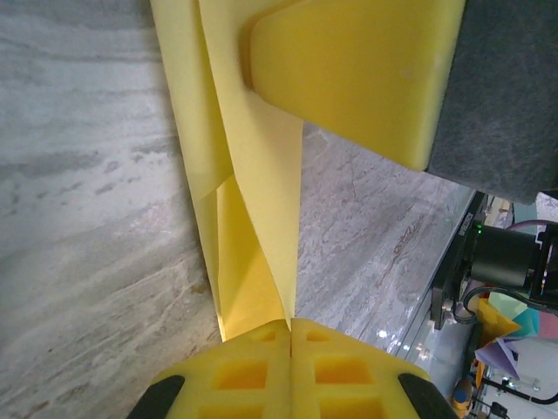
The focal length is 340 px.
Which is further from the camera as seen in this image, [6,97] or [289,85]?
[289,85]

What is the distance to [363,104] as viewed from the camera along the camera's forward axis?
6.3 centimetres

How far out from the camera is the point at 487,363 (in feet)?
2.211

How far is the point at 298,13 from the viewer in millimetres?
61

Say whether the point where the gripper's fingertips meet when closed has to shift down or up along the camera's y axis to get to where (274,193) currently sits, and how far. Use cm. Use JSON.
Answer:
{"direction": "up", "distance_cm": 3.9}

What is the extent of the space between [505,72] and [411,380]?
0.179 feet

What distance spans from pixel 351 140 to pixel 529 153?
0.108 feet

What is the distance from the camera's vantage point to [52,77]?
0.051 meters

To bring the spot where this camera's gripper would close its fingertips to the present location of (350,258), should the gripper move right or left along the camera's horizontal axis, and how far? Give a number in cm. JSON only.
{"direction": "right", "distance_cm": 2.8}

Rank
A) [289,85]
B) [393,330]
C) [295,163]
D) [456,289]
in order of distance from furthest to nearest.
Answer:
[456,289] > [393,330] > [295,163] > [289,85]

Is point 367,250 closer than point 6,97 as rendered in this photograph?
No

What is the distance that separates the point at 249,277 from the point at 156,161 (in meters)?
0.038

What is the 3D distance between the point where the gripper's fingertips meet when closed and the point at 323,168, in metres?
0.057

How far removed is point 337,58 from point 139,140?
0.040 meters

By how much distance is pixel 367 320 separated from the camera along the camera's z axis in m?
0.188

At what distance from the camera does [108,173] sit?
0.200 feet

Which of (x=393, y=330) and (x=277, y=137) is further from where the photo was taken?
(x=393, y=330)

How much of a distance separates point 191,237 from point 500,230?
0.379 metres

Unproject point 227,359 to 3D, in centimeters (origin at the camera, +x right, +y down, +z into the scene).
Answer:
(-1.1, 3.1, 7.1)

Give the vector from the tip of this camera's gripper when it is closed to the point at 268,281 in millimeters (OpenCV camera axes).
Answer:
(-5, -16, 1)

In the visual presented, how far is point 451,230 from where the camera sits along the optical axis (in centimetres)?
33.2

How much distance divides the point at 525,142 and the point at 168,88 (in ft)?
0.223

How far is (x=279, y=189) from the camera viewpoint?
0.089 meters

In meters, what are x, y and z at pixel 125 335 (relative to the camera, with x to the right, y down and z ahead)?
(-0.033, 0.026, 0.070)

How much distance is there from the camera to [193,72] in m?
0.065

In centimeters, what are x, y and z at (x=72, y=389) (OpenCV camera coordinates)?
(-3.9, 3.4, 6.3)

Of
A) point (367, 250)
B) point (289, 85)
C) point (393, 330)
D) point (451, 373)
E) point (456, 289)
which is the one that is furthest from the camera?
point (451, 373)
